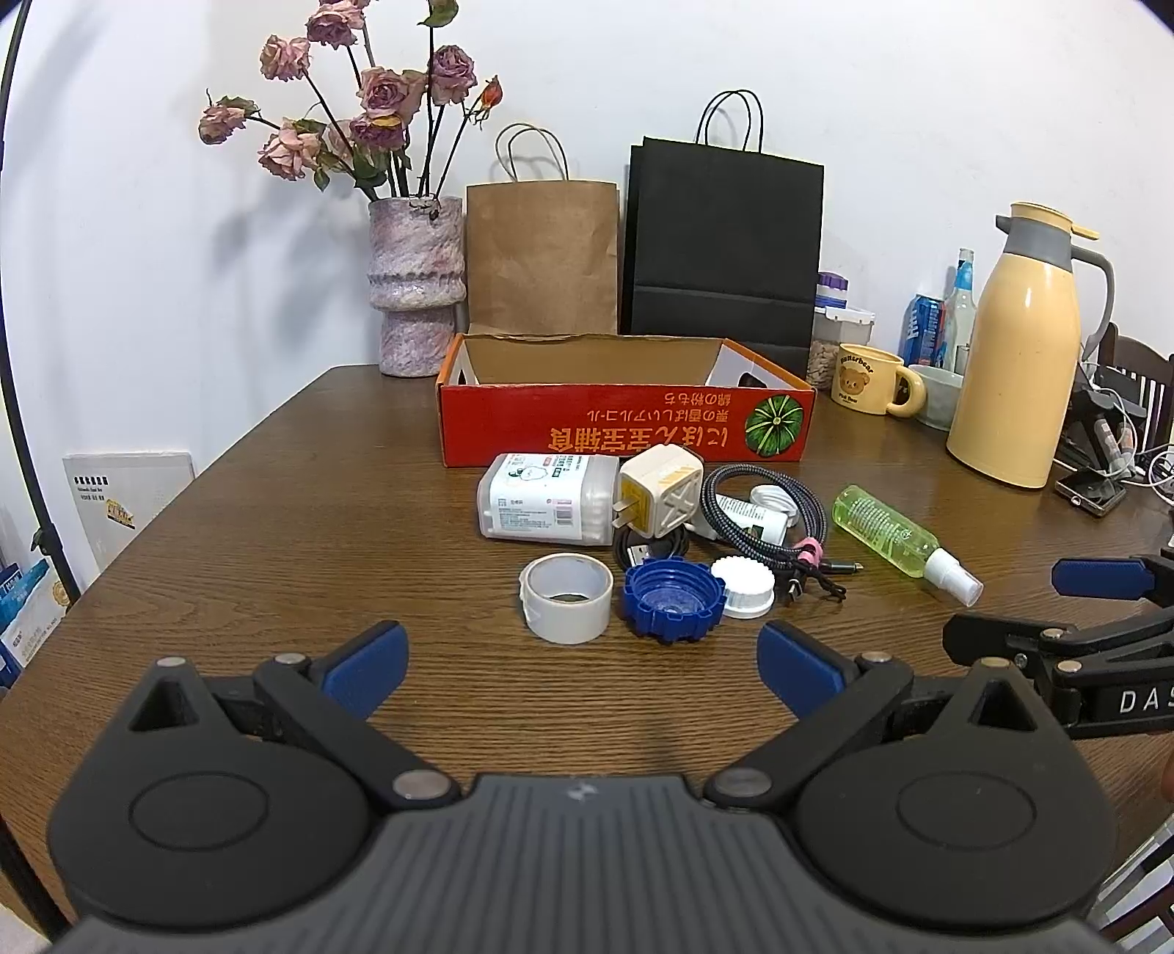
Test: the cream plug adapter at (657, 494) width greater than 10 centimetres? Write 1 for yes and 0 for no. 0
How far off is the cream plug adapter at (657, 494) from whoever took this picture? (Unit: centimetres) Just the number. 30.3
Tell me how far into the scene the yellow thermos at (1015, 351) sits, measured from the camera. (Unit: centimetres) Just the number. 43.2
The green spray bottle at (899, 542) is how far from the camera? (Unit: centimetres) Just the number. 32.2
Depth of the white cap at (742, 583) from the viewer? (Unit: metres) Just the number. 0.291
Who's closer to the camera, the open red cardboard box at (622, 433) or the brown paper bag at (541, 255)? open red cardboard box
